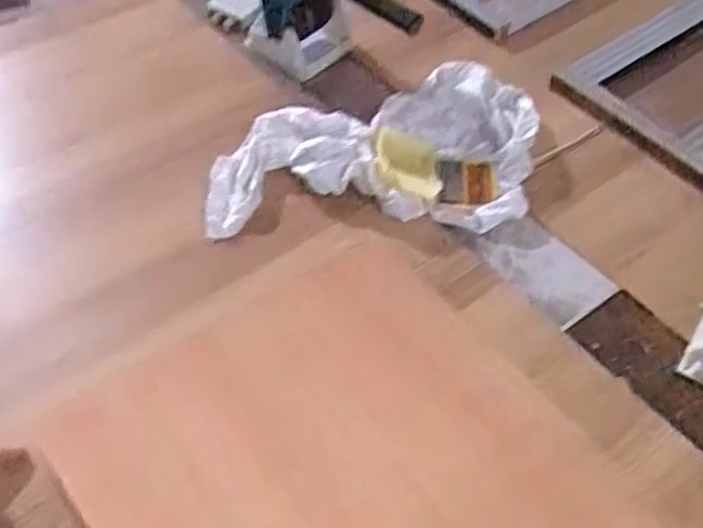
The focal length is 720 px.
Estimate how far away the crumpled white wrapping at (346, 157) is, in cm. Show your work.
Opposite edges: (209, 172), (532, 163)
Physical size ≈ 37.3 cm
Apparent size = √((532 − 209)² + (172 − 163)²) = 323 px
Distance = focal length × physical size ÷ apparent size = 720 × 37.3 ÷ 323 = 83.1 cm
